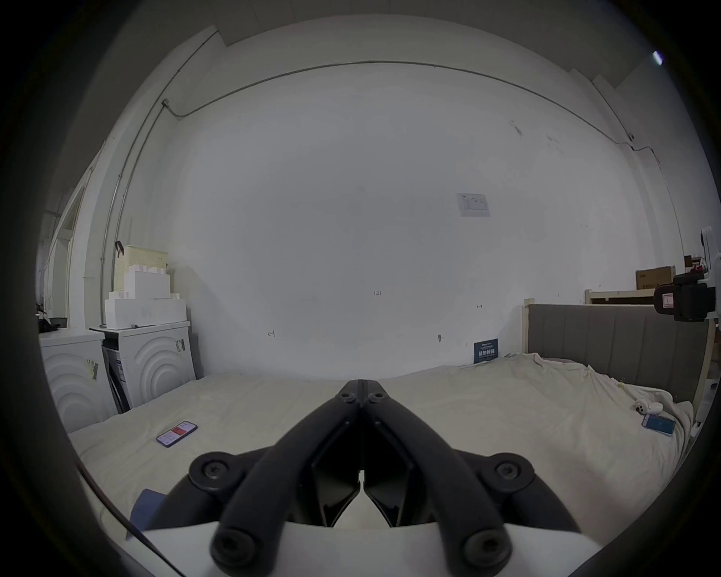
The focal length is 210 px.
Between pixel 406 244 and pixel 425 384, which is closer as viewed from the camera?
pixel 425 384

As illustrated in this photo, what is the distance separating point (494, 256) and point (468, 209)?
34.0 centimetres

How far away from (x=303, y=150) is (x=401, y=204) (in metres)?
0.775

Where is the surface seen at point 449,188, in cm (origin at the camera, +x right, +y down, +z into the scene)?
(56.5, -64.5, 118.6)

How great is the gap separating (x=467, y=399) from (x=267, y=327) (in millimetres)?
1115

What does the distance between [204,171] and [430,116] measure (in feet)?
6.000

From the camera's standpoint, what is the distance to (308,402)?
804 mm

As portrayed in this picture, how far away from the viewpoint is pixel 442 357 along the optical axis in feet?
3.756

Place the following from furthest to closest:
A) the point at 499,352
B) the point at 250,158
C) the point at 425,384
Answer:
the point at 250,158
the point at 499,352
the point at 425,384

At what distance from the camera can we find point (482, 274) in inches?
45.68

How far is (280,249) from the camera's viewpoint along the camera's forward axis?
1.203 metres

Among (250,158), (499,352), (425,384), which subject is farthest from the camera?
(250,158)

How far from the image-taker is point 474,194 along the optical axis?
1180mm

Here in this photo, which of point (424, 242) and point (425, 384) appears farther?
point (424, 242)

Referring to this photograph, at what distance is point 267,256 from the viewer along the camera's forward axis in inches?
47.42

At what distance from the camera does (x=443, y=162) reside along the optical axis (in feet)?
3.914

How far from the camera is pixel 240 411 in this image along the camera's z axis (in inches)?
26.68

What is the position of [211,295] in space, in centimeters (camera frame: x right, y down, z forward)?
(-101.0, 4.6, 121.4)

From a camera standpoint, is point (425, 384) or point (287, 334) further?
point (287, 334)

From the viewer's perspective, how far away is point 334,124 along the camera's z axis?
48.10 inches

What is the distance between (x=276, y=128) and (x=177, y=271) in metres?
1.329

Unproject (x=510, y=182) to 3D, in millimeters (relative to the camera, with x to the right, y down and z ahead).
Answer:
(1087, -782, 1175)

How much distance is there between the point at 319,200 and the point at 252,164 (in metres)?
0.637
